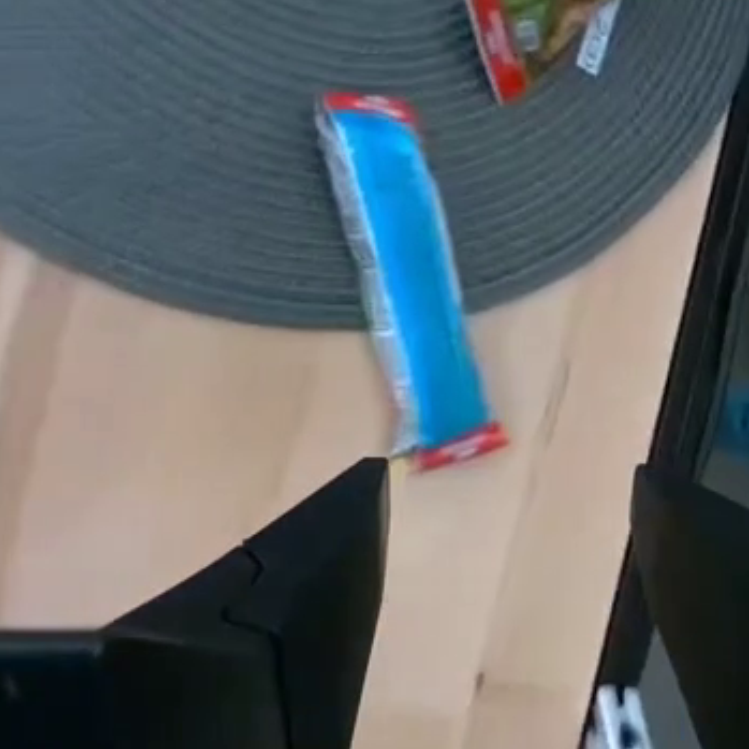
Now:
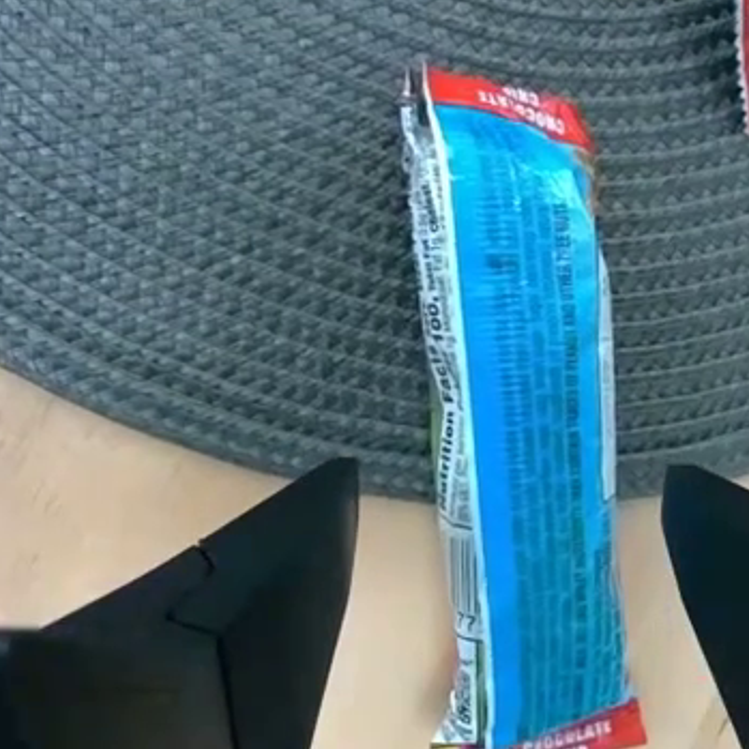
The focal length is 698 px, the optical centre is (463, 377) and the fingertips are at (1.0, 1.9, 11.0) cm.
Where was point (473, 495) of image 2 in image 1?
[389, 312]
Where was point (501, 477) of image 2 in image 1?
[405, 305]
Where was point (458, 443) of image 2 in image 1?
[375, 287]
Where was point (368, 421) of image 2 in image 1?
[326, 289]
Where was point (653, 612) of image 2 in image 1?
[496, 369]
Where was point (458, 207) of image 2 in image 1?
[356, 163]
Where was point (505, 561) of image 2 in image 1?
[411, 339]
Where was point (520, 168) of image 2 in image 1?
[384, 139]
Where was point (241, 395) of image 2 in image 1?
[255, 285]
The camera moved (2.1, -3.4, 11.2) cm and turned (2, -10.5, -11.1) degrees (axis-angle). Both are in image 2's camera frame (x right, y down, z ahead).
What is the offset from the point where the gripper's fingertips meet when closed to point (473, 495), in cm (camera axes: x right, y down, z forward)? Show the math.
Match in image 1: (389, 312)
Lens distortion: small
Without the rotation = (389, 312) rotated by (-2, 10.5, 11.1) degrees = (528, 336)
Parallax in y = 336 - 495 = -159 px
Pixels from centre = 336 - 377 = -41 px
Depth = (focal length * move down - pixels from centre * move ahead) / parallax = (698 * (-3.4) - (-41) * 11.2) / (-159) = (-2373.2 - (-459.2)) / (-159) = -1914 / (-159) = 12.0 cm
Right of the camera = (x - centre x) * depth / focal length = (473 - 463) * 12.0 / 698 = 0.2 cm
Down from the camera = (y - centre y) * depth / focal length = (495 - 377) * 12.0 / 698 = 2.0 cm
Offset = (right, down, depth) - fingertips = (0.2, 2.0, 12.0) - (1.0, 1.9, 11.0) = (-0.8, 0.1, 1.0) cm
Between the fingers? maybe
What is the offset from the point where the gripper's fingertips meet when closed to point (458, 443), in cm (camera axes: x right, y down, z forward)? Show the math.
Match in image 1: (375, 287)
Lens distortion: small
Without the rotation = (375, 287) rotated by (-2, 10.5, 11.1) degrees = (519, 309)
Parallax in y = 309 - 443 = -134 px
Pixels from centre = 309 - 377 = -68 px
Depth = (focal length * move down - pixels from centre * move ahead) / parallax = (698 * (-3.4) - (-68) * 11.2) / (-134) = (-2373.2 - (-761.6)) / (-134) = -1611.6 / (-134) = 12.0 cm
Right of the camera = (x - centre x) * depth / focal length = (458 - 463) * 12.0 / 698 = -0.1 cm
Down from the camera = (y - centre y) * depth / focal length = (443 - 377) * 12.0 / 698 = 1.1 cm
Offset = (right, down, depth) - fingertips = (-0.1, 1.1, 12.0) - (1.0, 1.9, 11.0) = (-1.1, -0.8, 1.0) cm
Between the fingers? maybe
